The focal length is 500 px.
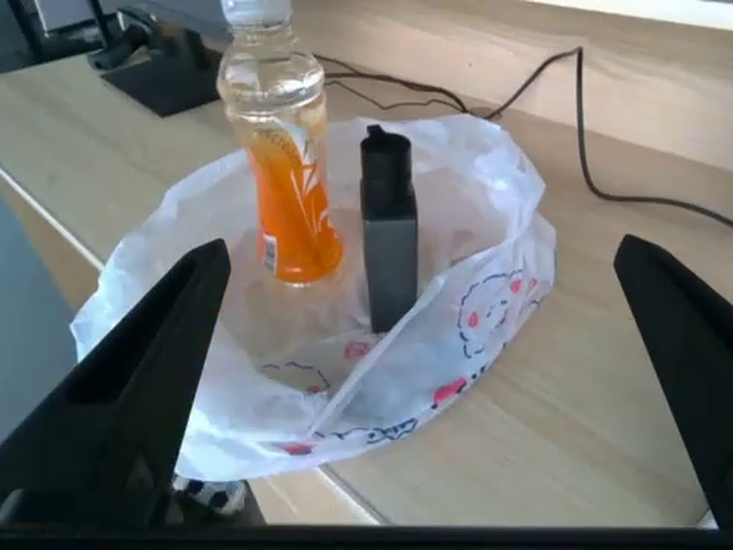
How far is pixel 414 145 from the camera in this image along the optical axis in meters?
0.420

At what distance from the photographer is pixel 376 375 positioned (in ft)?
0.952

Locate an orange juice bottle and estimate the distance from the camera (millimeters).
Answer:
[281,161], 313 millimeters

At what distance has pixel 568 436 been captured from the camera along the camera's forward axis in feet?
0.929

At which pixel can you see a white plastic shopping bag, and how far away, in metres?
[422,359], 0.303 metres

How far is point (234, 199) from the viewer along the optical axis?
15.48 inches

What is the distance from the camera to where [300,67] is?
0.282 meters

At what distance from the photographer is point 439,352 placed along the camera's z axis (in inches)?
12.10

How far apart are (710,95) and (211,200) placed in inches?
17.78

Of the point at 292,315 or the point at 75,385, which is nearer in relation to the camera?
the point at 75,385

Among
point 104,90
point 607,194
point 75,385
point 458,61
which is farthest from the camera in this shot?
point 104,90

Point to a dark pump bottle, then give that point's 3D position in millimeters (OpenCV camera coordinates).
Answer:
(390, 229), at (14, -26, 295)

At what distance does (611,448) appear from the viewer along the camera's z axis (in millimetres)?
276

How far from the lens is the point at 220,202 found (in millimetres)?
389

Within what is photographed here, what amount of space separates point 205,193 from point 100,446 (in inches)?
13.17

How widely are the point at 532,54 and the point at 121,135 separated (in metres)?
0.496

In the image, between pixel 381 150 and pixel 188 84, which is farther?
pixel 188 84

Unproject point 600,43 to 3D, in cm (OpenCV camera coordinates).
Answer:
(23.3, -23.0, 48.4)

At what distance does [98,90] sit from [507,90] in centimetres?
58.7

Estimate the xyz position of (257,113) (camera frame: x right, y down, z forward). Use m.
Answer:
(-0.062, -0.093, 0.291)
